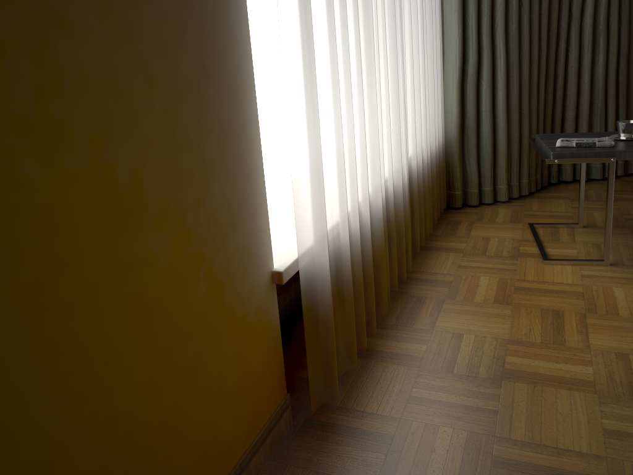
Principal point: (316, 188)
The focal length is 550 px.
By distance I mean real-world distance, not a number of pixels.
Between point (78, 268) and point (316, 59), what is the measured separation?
2.85 feet

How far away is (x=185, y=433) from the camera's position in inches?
43.4

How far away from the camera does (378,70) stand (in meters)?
1.99

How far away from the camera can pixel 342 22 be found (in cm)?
160

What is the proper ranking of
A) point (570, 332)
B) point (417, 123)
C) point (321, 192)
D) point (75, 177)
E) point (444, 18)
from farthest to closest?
point (444, 18) → point (417, 123) → point (570, 332) → point (321, 192) → point (75, 177)

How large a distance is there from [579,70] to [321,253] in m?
2.94

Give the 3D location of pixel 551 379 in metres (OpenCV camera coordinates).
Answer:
(0.72, 0.59, 1.67)

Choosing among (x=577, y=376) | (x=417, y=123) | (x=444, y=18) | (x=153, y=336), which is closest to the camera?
(x=153, y=336)

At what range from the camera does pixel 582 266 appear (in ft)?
8.07

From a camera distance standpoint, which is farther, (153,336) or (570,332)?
(570,332)

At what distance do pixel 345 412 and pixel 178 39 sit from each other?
1145 mm

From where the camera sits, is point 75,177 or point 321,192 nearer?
point 75,177

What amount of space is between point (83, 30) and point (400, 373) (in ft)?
4.60

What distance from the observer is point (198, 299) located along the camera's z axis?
3.73ft

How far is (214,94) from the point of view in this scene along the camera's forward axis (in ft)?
3.85

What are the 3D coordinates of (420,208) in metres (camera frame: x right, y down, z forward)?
(0.52, 0.10, 2.71)

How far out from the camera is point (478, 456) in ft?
4.56

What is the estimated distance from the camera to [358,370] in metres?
1.80

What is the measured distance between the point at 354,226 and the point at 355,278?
179 mm

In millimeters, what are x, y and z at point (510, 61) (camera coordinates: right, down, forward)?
(1181, -770, 3317)

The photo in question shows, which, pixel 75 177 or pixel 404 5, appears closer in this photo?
pixel 75 177

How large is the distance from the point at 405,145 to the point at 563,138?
2.75 ft

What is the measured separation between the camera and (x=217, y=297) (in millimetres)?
1203
